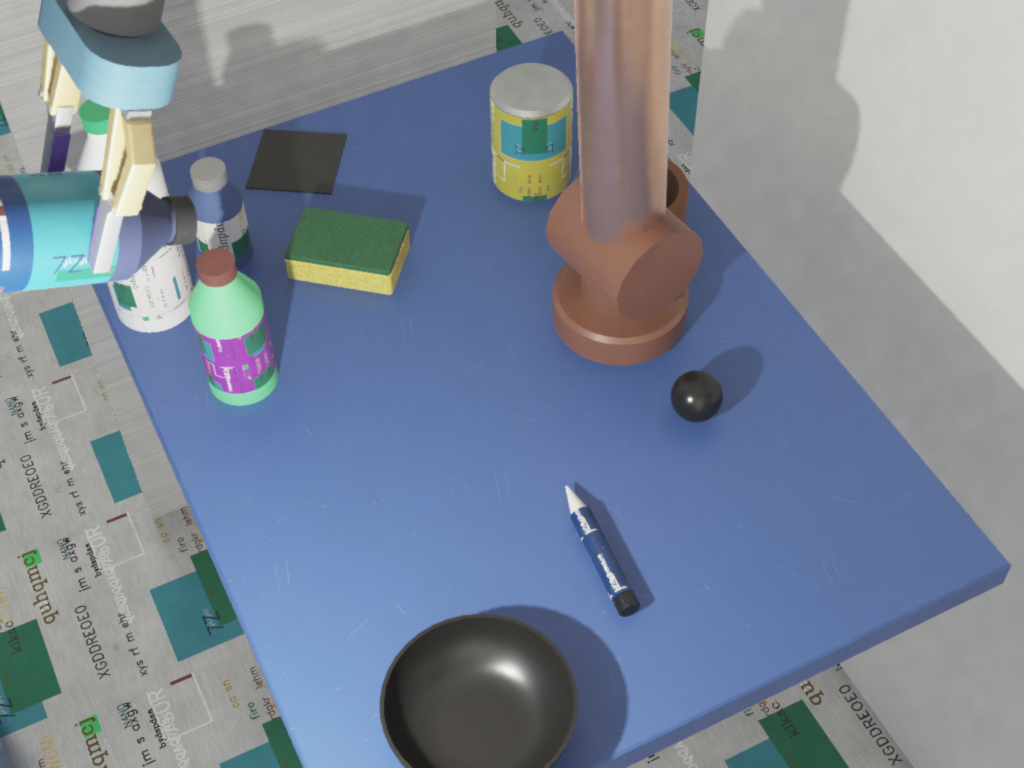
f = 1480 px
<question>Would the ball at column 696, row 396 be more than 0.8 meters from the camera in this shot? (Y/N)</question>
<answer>Y</answer>
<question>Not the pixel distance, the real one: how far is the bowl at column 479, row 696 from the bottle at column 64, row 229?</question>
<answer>0.45 meters</answer>
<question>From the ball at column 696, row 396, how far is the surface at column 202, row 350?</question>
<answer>0.40 meters</answer>
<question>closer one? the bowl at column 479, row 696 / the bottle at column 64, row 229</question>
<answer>the bottle</answer>
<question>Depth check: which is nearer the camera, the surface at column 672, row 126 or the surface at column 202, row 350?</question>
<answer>the surface at column 202, row 350</answer>
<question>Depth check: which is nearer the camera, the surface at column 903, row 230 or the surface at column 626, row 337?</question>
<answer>the surface at column 626, row 337</answer>
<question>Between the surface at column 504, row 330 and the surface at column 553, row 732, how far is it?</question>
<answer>0.39 meters</answer>
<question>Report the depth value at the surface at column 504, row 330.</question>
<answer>1.28 meters</answer>
